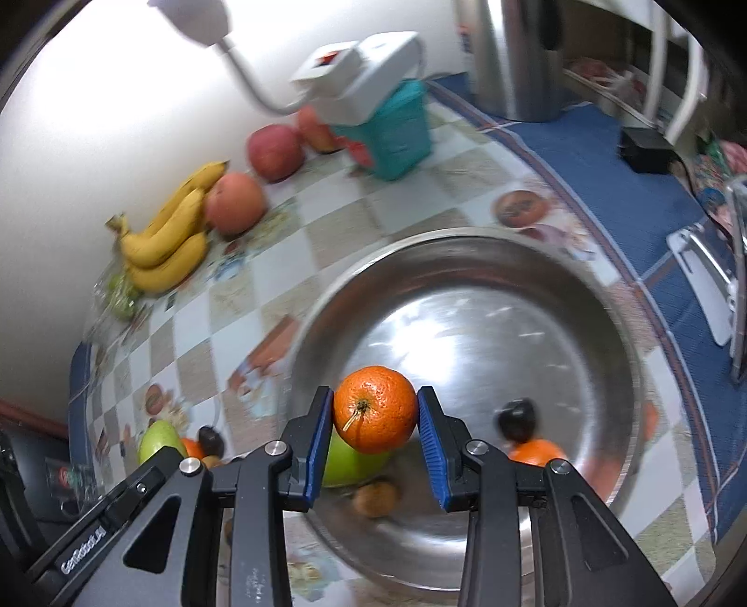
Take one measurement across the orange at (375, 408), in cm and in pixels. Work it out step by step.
Actual span ≈ 3.7 cm
Endpoints: (375, 365), (375, 454)
Apparent span = 454 - 365 = 89 px
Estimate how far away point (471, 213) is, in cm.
21.8
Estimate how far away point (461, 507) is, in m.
0.064
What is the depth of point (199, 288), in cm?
29.6
